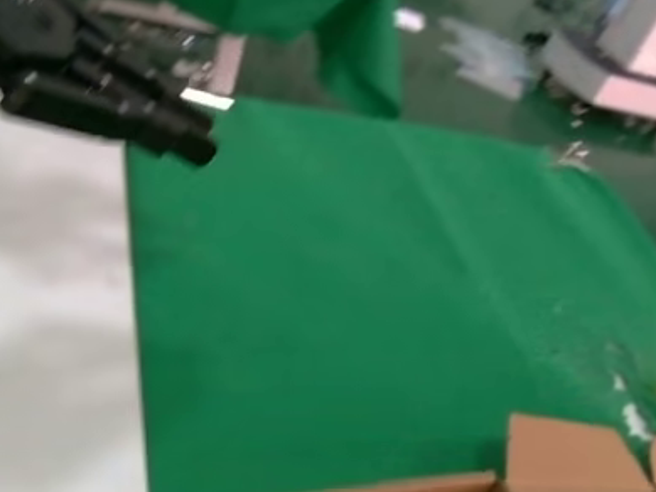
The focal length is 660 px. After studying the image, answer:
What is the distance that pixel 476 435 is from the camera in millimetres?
466

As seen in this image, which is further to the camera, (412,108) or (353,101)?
(412,108)

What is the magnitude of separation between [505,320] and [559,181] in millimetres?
299

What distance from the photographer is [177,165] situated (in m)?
0.587

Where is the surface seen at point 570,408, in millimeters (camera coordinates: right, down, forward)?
(194, 130, 515)

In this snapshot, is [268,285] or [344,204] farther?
[344,204]

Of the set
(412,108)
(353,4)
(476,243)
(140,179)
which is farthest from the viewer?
(412,108)

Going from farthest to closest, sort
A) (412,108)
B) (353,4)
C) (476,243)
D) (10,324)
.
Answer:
(412,108)
(353,4)
(476,243)
(10,324)

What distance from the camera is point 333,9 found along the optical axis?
137.2 centimetres

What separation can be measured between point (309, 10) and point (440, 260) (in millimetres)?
830

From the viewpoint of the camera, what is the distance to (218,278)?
504 millimetres

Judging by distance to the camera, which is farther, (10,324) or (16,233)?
(16,233)

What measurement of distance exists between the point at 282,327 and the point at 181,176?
0.176m

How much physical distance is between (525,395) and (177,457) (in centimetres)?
27.1

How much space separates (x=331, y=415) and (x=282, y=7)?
1001 millimetres

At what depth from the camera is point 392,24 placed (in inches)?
51.09

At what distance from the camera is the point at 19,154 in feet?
1.762

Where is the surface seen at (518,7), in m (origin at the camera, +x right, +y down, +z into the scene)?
(1.127, -1.412, 3.815)

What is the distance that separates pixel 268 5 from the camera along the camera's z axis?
4.112 feet

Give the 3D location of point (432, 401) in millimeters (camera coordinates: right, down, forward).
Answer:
(77, 114, 479)

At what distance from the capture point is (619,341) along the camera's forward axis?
600 millimetres

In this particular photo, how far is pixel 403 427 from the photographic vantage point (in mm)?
454

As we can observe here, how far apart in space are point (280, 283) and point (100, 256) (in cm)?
13.2
